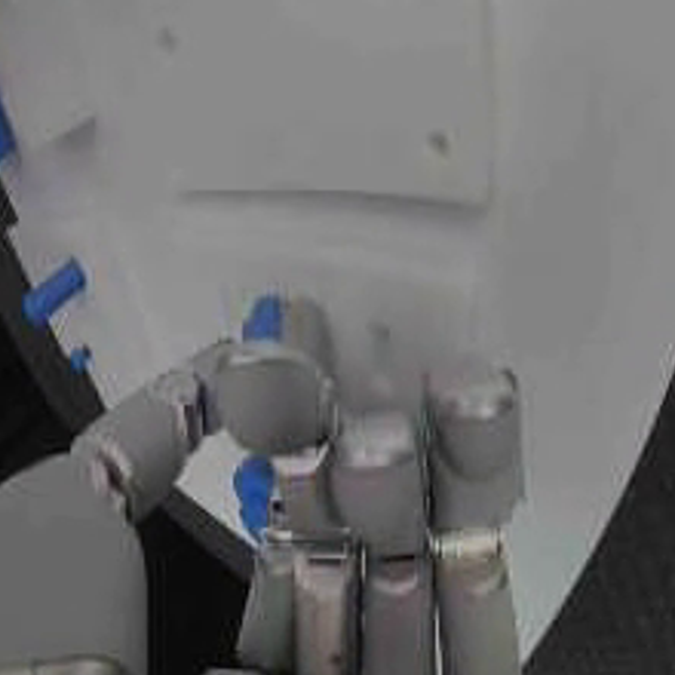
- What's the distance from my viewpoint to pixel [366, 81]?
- 93 mm
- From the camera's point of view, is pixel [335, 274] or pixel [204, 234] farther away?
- Pixel [204, 234]
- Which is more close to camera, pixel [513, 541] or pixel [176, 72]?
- Pixel [176, 72]
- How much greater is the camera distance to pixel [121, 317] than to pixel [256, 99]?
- 110 mm
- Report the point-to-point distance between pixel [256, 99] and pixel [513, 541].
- 142 mm
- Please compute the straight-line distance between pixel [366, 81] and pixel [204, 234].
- 87 mm
